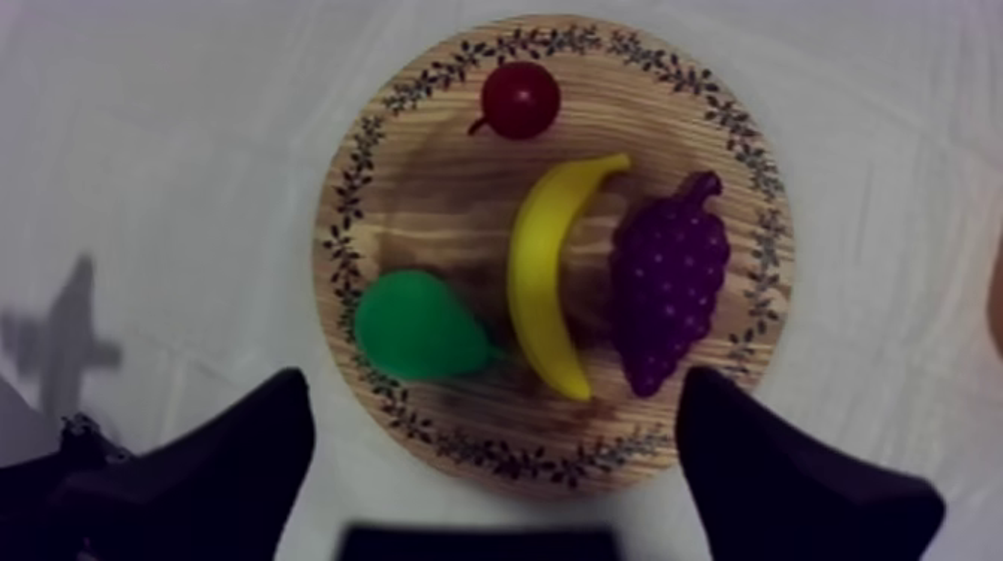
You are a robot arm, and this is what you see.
[request] Can you estimate how far the banana at pixel (561,191) is from the wooden board at pixel (426,184)?
[reply] I'd say 9.2 centimetres.
[request] To pick up the small red fruit, how wide is it across?
[reply] I'd say 4.6 centimetres.
